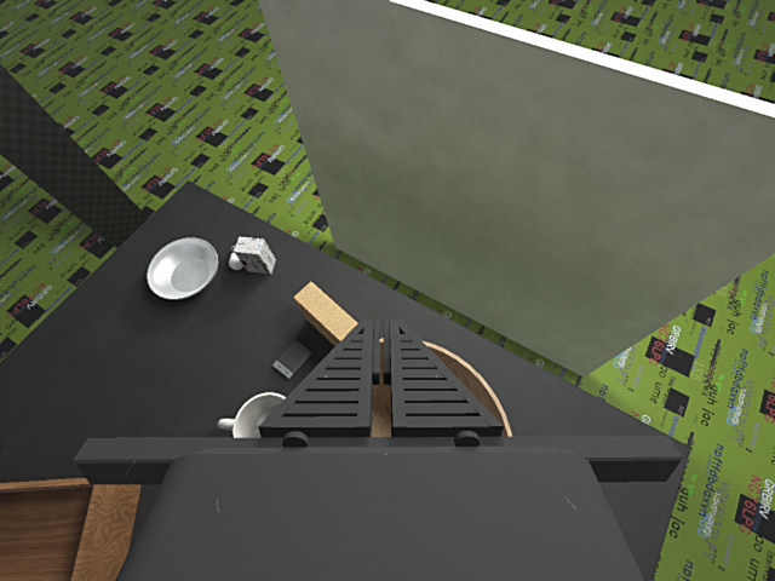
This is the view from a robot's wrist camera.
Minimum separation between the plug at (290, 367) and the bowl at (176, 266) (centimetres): 16.0
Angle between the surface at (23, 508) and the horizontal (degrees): 0
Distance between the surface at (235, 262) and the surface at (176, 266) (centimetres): 10.6
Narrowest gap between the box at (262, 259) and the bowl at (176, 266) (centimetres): 3.8
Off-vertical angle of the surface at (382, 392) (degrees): 15
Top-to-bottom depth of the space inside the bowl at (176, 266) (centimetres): 2.5
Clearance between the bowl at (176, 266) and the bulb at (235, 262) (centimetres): 1.6
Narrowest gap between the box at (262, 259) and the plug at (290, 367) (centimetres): 12.4
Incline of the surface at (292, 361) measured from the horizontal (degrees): 1
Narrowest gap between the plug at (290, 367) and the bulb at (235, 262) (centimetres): 15.6
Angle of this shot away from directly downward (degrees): 26
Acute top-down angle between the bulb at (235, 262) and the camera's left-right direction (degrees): 72
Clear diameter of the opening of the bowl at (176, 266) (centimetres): 10.7
